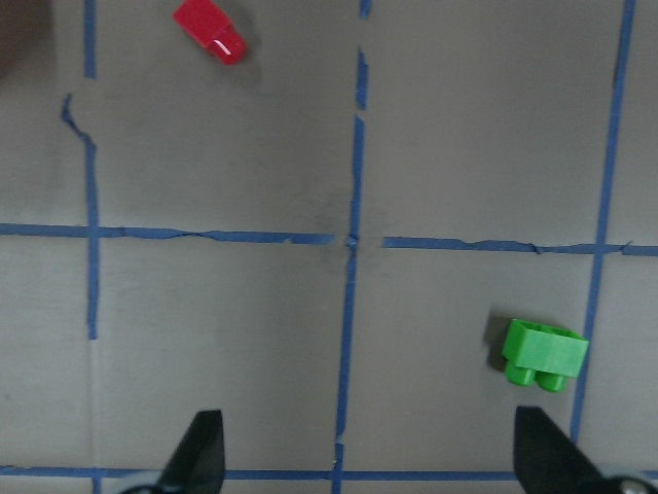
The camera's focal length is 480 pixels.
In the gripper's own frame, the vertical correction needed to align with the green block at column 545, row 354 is 7 centimetres down.
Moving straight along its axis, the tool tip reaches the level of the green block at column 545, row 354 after 27 centimetres.
